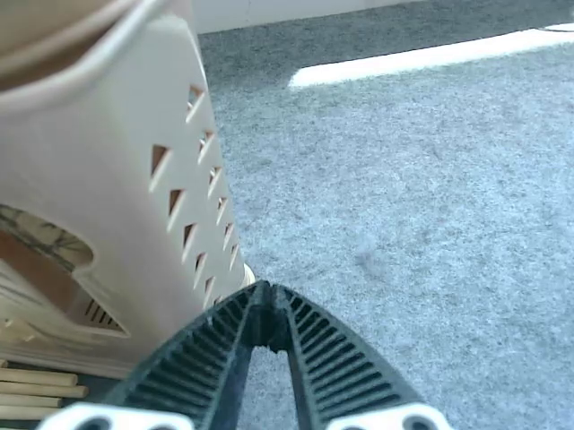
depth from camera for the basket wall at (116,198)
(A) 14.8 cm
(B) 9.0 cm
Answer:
(B)
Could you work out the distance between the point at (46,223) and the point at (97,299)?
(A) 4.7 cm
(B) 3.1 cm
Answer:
(B)
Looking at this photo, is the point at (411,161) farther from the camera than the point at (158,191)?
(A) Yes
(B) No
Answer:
(A)
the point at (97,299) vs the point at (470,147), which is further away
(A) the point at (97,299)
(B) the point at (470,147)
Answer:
(B)
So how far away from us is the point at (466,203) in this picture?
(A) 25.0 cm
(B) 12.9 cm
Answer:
(A)
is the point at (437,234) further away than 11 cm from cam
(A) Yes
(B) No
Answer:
(A)
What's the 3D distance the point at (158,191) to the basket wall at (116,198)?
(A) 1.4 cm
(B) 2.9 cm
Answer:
(A)
